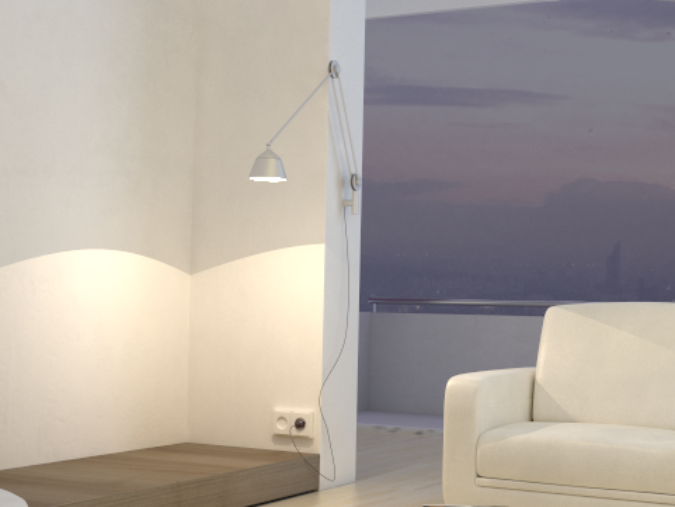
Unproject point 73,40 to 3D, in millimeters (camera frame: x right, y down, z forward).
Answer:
(-1077, -869, 5068)

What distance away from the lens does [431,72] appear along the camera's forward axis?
12.3m

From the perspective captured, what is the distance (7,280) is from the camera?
472cm

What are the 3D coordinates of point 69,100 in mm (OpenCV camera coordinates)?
(-1090, -621, 5045)

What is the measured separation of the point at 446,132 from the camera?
40.4 ft

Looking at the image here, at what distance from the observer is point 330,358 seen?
5535 mm

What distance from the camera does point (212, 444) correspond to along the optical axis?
5713 millimetres

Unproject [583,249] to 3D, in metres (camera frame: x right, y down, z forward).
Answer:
(2.46, -0.04, 12.57)

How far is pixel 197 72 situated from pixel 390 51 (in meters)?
6.57

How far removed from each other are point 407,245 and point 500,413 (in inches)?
295

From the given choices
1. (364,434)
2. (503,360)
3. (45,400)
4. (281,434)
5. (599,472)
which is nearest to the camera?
(599,472)

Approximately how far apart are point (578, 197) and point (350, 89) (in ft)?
23.9

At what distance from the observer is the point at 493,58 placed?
40.8 feet

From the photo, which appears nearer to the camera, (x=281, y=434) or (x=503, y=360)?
(x=281, y=434)

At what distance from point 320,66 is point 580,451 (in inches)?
84.5

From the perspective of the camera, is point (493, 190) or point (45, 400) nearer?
point (45, 400)

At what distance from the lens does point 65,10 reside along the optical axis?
502cm

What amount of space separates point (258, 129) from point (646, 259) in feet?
25.9

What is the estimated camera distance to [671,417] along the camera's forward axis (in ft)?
15.5

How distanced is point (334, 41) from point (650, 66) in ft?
26.1

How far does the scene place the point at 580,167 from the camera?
12597mm

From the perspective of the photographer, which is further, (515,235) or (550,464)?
(515,235)

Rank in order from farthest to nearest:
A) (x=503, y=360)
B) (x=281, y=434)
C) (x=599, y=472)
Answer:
(x=503, y=360)
(x=281, y=434)
(x=599, y=472)
